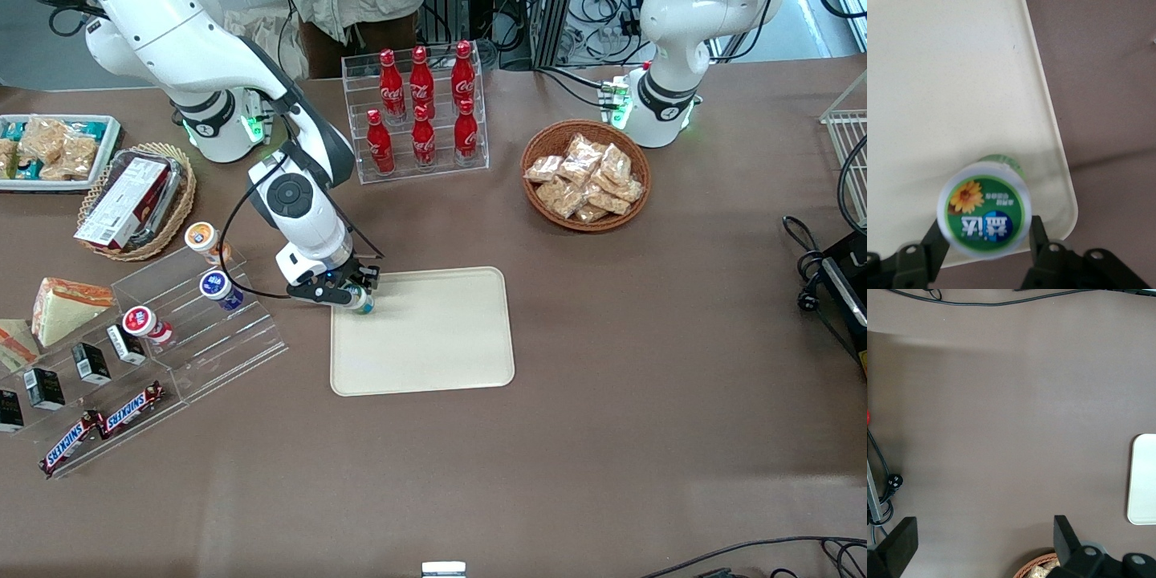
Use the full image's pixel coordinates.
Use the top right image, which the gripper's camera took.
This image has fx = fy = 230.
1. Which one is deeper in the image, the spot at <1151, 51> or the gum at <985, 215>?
spot at <1151, 51>
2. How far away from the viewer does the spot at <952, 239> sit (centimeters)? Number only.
13.3
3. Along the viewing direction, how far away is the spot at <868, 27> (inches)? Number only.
8.1
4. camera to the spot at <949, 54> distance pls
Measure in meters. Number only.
0.204
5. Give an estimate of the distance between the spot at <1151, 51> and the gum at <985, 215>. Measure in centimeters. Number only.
18.8
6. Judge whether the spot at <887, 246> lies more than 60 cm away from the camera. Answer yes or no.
No
